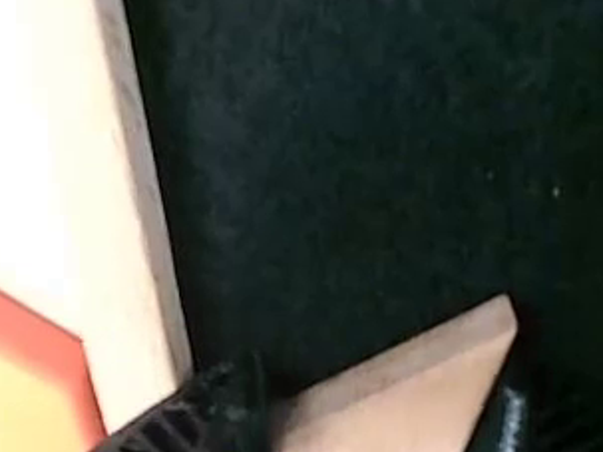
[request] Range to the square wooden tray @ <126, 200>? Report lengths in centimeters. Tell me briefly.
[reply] The square wooden tray @ <126, 200> is at a depth of 9.8 centimeters.
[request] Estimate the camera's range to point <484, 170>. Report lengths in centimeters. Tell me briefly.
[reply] Point <484, 170> sits 10.1 centimeters from the camera.
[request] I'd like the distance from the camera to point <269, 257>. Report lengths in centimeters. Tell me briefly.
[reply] Looking through the camera, point <269, 257> is about 10.8 centimeters away.
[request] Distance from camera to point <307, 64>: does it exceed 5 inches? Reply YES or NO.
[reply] NO.
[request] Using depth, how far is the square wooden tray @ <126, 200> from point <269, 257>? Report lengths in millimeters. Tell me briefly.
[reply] The segment joining the square wooden tray @ <126, 200> and point <269, 257> has a length of 19 millimeters.
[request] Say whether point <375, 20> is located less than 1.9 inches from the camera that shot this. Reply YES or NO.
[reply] NO.
